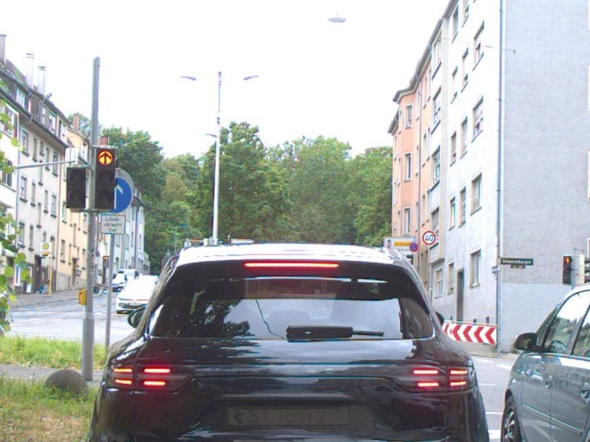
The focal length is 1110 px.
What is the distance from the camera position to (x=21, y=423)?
9707 millimetres

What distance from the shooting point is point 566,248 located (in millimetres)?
36121

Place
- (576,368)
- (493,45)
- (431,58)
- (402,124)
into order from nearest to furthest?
(576,368) < (493,45) < (431,58) < (402,124)

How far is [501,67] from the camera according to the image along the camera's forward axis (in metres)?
37.4

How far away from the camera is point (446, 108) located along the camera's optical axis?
2002 inches

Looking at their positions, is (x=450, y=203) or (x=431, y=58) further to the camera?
(x=431, y=58)

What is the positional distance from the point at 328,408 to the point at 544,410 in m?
3.79

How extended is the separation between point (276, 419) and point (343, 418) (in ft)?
0.95

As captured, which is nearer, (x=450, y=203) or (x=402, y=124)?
(x=450, y=203)

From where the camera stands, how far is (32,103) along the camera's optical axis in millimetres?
78313

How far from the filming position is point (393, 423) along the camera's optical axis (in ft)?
15.9

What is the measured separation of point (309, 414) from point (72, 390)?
7.23 m

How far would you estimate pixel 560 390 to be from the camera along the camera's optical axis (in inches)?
305

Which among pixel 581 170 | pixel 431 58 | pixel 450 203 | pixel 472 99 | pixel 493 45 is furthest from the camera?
pixel 431 58

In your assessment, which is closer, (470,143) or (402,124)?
(470,143)

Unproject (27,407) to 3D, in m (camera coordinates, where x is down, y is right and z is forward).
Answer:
(1.68, -2.54, 10.49)

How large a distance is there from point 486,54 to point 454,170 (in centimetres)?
865

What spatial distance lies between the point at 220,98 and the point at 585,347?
4044 centimetres

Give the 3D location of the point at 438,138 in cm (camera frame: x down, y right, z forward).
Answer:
(-373, 677, 5265)

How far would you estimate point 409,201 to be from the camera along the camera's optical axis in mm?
64712

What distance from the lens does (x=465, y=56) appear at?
46443 millimetres

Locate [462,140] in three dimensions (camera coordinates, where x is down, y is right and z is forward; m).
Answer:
(-3.19, 6.97, 46.45)

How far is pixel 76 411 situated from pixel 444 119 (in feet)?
136
